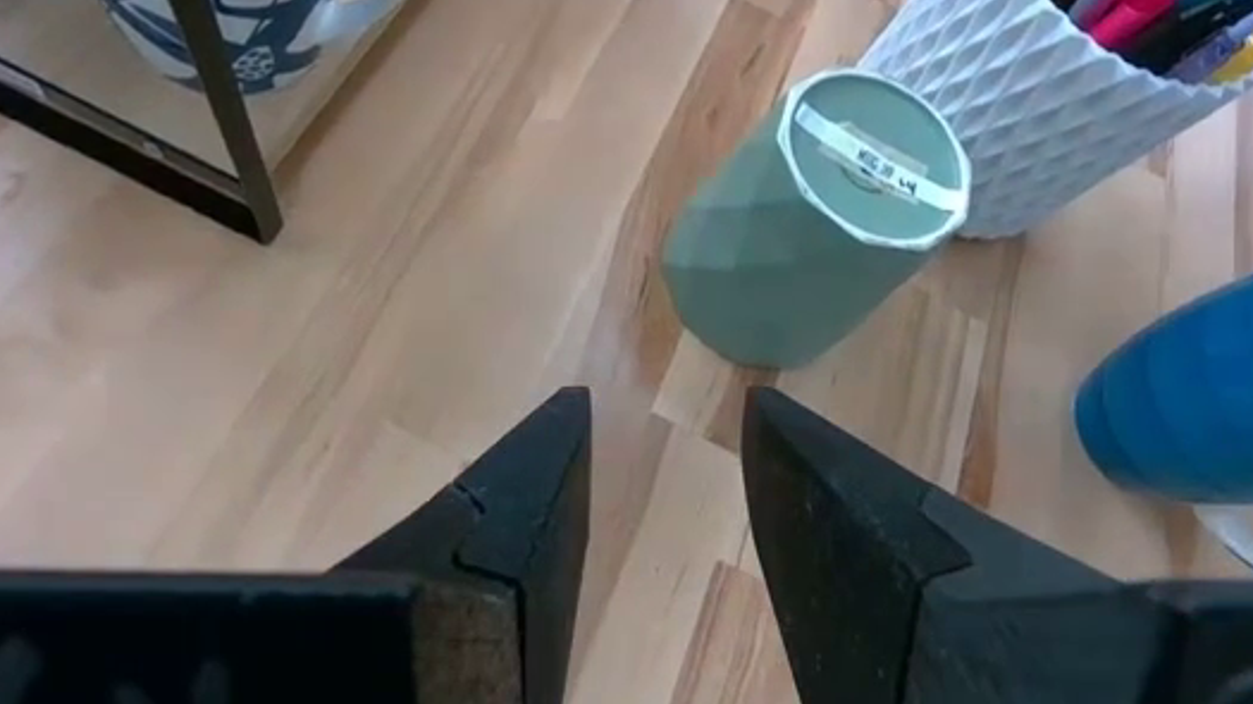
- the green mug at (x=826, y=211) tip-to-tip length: 122 mm
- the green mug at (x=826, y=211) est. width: 69 mm
